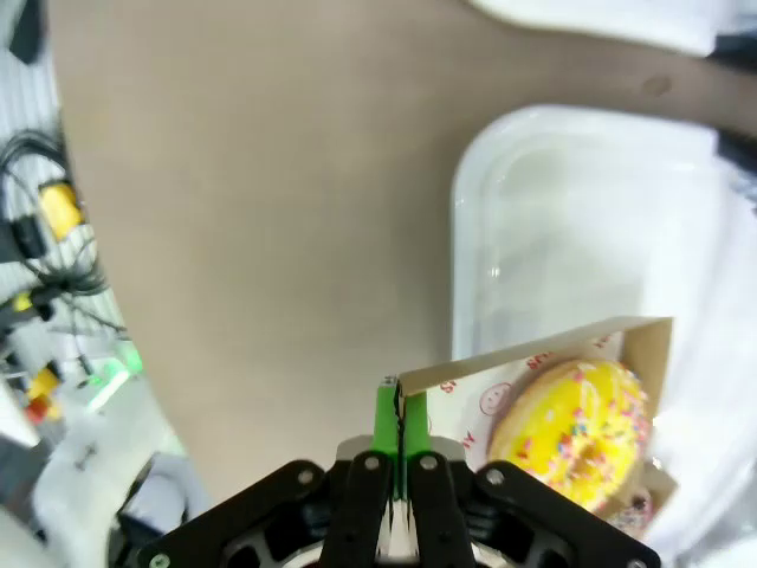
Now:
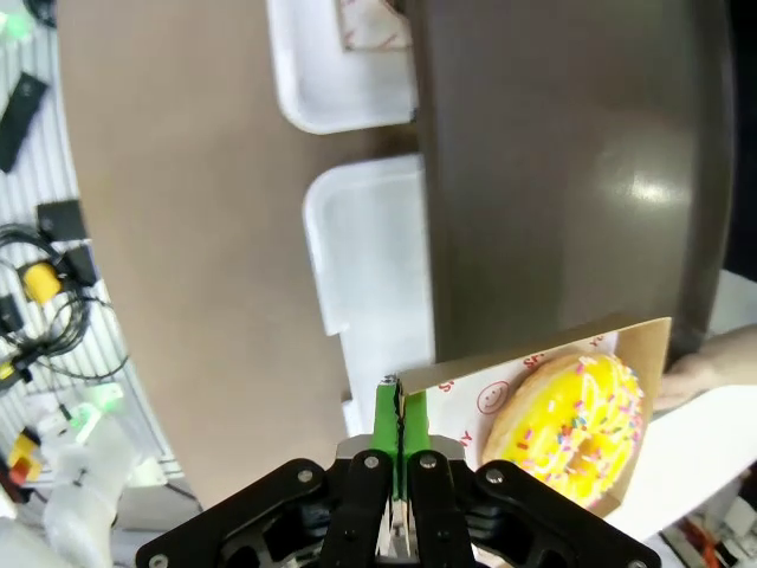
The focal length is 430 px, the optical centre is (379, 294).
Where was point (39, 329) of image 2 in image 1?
[65, 260]
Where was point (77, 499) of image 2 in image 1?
[76, 487]
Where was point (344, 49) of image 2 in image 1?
out of view
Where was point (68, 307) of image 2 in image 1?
[93, 242]
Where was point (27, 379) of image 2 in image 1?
[46, 317]
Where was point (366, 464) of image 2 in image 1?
on the gripper
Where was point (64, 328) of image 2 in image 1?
[92, 265]
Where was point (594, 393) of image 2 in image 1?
moved
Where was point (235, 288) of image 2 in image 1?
[301, 293]
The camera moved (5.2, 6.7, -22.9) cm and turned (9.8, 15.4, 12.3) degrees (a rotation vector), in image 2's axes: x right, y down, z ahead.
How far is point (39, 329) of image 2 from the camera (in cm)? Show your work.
Same point in image 1: (65, 260)
Lens distortion: too large to triangulate
Estimated depth ≈ 55.4 cm
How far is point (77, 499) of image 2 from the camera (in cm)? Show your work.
Same point in image 1: (76, 487)
Lens distortion: too large to triangulate
Estimated depth ≈ 45.6 cm
